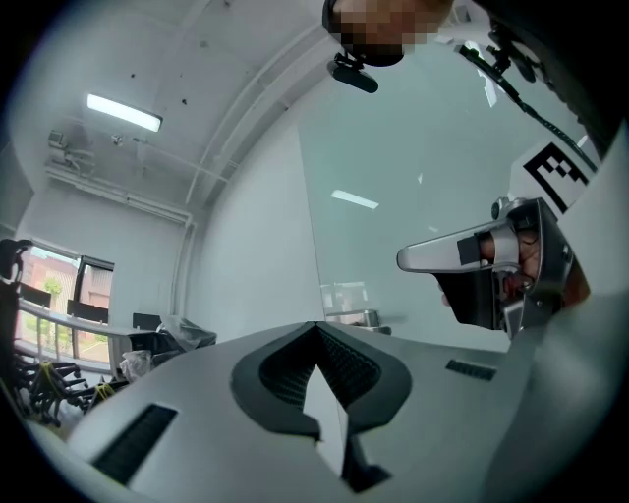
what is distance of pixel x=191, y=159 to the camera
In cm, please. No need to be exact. approximately 200 centimeters
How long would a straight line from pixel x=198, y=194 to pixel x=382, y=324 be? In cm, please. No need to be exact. approximately 389 centimeters
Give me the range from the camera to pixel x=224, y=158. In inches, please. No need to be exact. approximately 80 inches
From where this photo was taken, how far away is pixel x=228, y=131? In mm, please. approximately 1755 millimeters
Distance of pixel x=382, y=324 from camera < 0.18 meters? no
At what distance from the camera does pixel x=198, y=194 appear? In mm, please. approximately 2666 millimeters
